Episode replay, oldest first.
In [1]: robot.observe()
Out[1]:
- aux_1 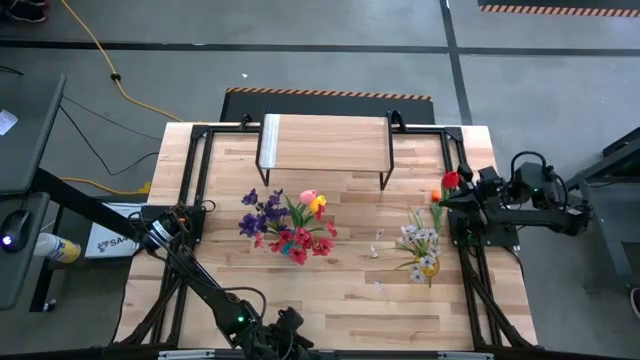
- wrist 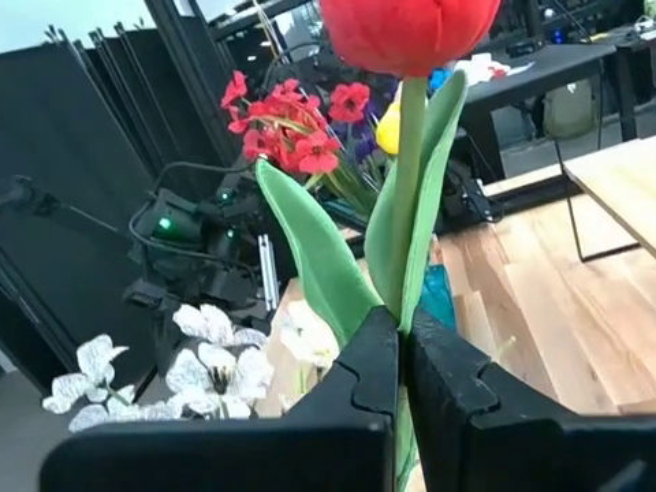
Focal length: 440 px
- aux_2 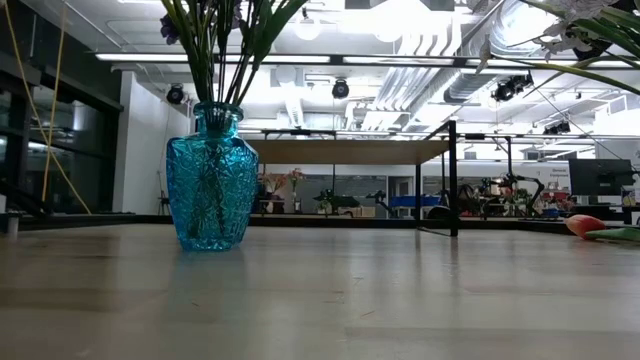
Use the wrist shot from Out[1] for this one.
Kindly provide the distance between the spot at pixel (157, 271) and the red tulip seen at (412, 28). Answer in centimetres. 52.5
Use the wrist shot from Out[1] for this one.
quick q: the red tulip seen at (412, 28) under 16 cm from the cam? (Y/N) Y.
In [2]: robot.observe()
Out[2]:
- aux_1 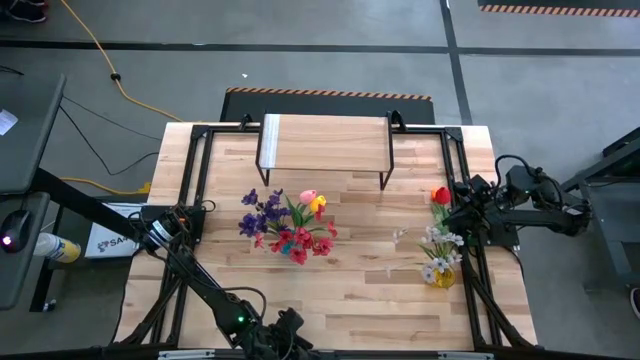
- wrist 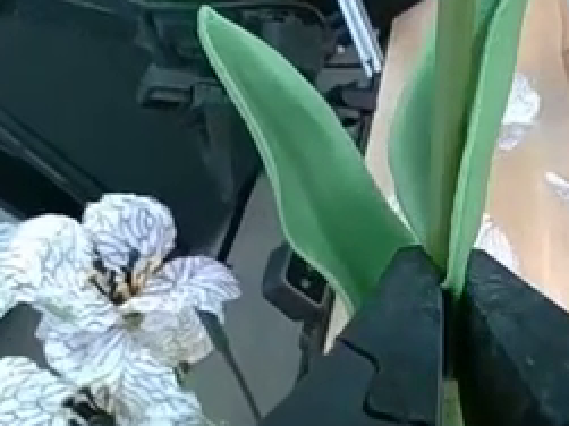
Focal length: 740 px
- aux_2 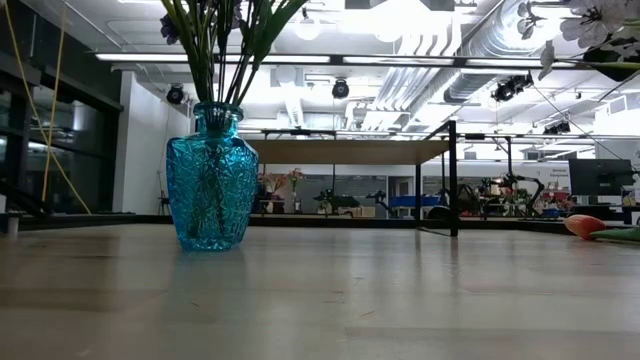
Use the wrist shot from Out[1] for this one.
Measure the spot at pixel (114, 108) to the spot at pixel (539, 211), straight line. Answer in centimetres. 240.6
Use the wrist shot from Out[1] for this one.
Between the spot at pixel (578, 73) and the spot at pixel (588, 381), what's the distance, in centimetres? 94.6
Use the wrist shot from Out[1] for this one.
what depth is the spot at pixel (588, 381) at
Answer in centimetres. 41.1
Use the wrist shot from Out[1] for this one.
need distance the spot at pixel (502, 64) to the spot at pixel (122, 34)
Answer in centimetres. 220.1
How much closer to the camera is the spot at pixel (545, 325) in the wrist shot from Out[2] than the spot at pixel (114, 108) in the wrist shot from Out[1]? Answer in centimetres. 241.4
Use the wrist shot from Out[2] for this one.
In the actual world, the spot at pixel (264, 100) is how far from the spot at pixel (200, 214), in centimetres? 250.4
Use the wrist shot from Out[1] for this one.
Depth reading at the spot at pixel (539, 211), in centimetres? 76.4
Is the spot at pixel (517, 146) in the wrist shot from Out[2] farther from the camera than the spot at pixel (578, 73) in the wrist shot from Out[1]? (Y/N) N.
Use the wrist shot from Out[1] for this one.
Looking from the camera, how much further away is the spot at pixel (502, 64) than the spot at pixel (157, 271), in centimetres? 70.5
